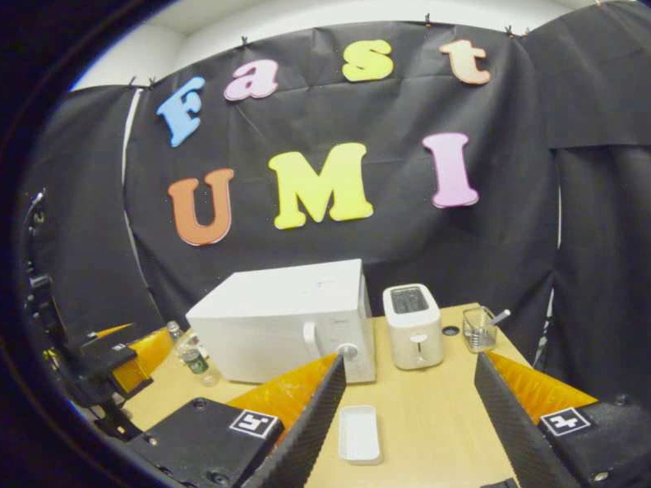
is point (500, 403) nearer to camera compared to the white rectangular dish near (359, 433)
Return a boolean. True
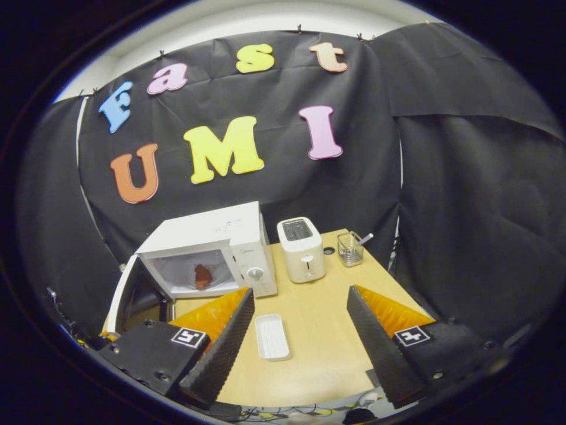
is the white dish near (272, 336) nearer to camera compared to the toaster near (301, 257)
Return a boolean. True
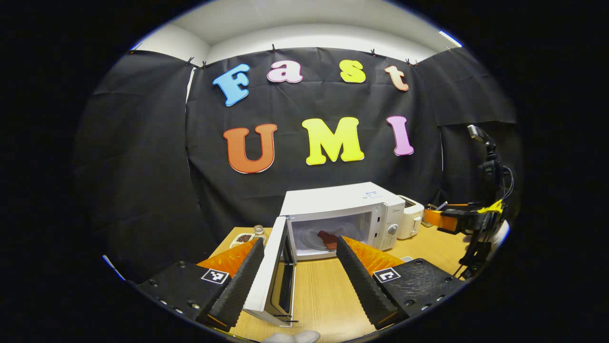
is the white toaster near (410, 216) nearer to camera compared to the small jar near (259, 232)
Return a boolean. False
